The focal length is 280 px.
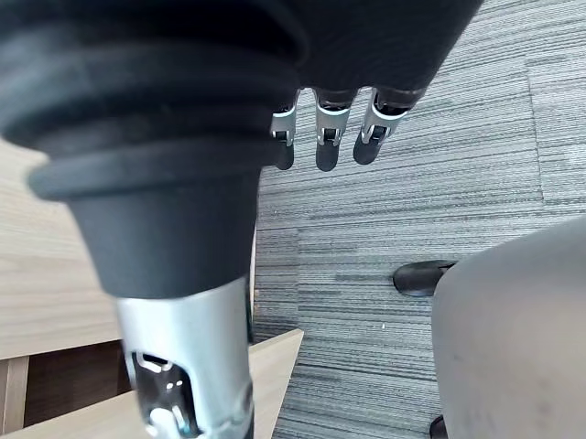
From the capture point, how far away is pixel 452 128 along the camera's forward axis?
0.58 m

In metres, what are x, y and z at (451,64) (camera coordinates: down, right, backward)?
(-0.365, 0.366, -0.601)

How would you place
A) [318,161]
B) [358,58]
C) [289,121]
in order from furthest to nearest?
[318,161], [289,121], [358,58]

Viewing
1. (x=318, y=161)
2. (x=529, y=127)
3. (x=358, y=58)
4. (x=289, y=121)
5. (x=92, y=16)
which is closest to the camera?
(x=92, y=16)

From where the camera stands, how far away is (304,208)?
682 mm

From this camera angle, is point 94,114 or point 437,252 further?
point 437,252

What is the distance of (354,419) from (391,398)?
88 millimetres

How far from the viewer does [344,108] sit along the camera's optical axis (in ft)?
0.43

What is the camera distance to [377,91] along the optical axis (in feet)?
0.35

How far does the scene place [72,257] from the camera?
29.8cm

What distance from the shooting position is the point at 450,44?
6.1cm

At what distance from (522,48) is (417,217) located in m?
0.41

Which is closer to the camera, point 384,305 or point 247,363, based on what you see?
point 247,363

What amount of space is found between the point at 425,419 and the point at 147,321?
640mm

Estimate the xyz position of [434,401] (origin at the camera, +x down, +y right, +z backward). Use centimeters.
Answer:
(32.0, 27.9, -51.2)

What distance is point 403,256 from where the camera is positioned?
0.58 m

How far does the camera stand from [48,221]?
27.7 centimetres

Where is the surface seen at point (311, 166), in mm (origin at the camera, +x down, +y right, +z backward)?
(-160, 67, -693)

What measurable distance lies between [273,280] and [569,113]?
68.8cm

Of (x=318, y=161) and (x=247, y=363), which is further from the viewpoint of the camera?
(x=318, y=161)

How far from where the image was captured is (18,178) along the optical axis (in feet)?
0.83

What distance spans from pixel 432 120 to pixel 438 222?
0.746 feet

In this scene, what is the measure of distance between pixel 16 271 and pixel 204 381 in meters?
0.30
